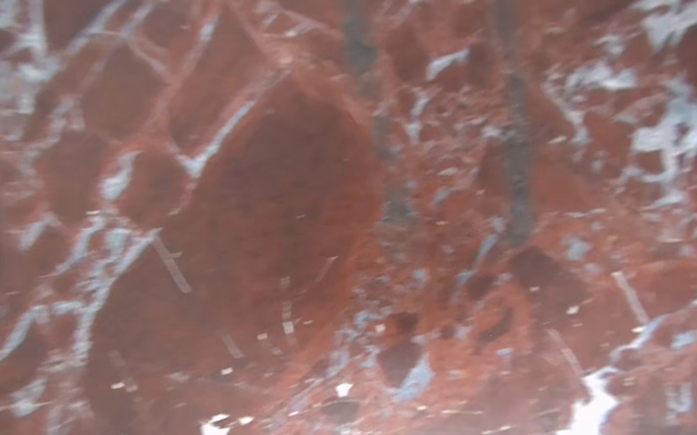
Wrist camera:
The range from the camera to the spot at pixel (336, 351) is 15.1 cm.
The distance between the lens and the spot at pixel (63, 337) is 15.9 cm.
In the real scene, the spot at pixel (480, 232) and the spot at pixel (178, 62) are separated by 11.9 cm, point to point.
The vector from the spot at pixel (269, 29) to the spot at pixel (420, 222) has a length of 8.1 cm.
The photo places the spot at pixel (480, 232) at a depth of 14.9 cm.
